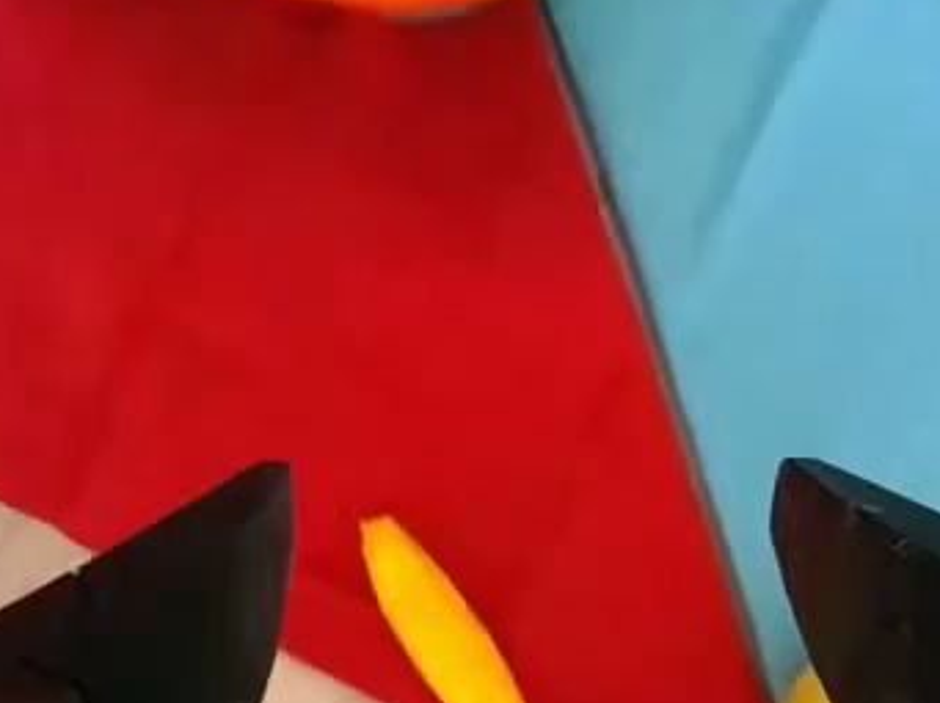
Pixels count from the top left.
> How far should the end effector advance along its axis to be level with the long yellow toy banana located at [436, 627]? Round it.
8cm
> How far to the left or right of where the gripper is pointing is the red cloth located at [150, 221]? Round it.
8cm left
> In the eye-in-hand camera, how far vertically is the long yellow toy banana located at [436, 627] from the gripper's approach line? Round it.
8cm down
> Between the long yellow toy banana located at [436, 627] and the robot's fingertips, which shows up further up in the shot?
the robot's fingertips
